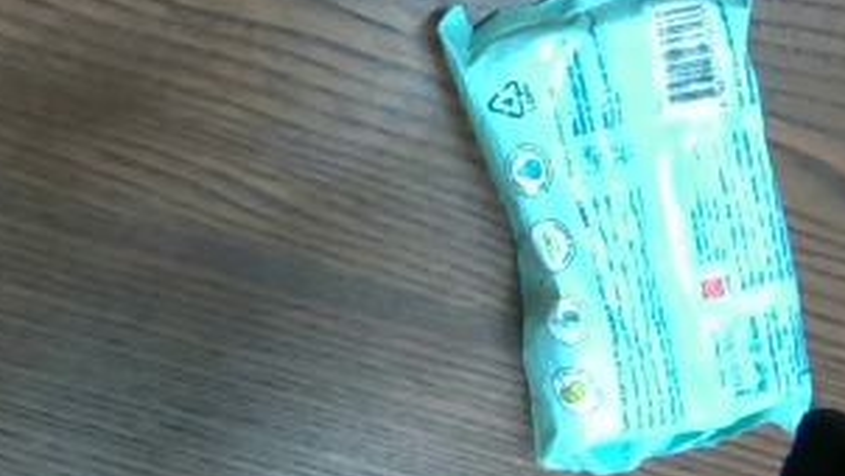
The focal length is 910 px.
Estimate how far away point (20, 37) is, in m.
0.239
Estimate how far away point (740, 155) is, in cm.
22.6
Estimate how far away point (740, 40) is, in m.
0.227
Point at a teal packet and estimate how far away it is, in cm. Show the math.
Location: (608, 85)
Edges: (520, 244), (773, 185)
Apparent size = sqrt((773 - 520)^2 + (244 - 185)^2) = 260 px
Real size ≈ 6.6 cm
Distance = focal length * real size / apparent size = 910 * 6.6 / 260 = 23.1 cm
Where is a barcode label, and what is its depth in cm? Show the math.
Location: (684, 23)
Edges: (682, 8), (696, 102)
Apparent size = sqrt((696 - 682)^2 + (102 - 8)^2) = 95 px
Real size ≈ 2.3 cm
Distance = focal length * real size / apparent size = 910 * 2.3 / 95 = 22.0 cm
